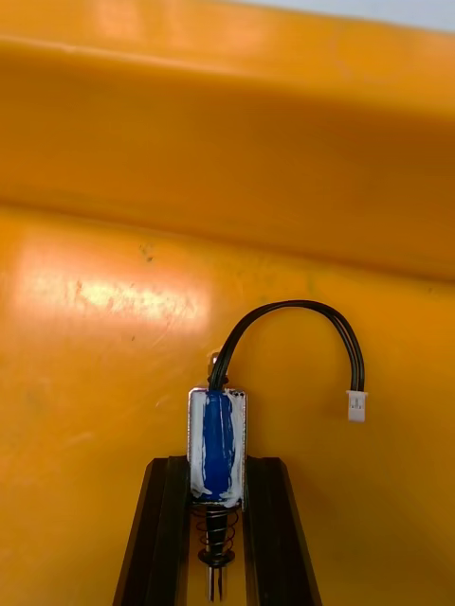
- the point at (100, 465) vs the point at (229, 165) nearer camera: point at (229, 165)
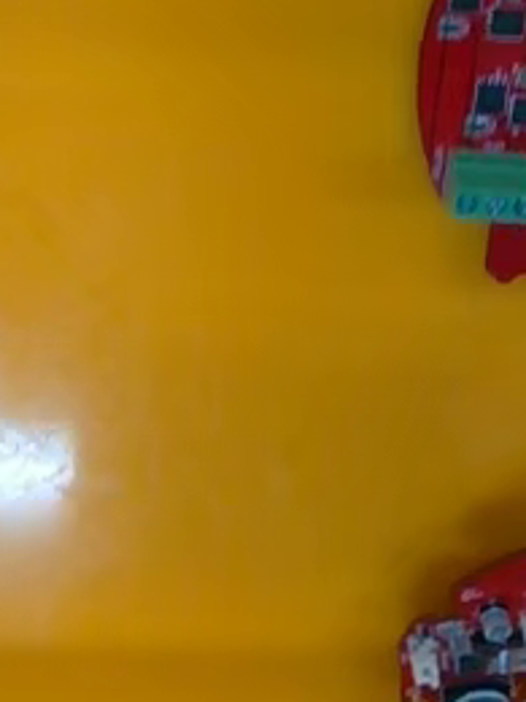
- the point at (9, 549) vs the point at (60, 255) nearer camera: point at (60, 255)
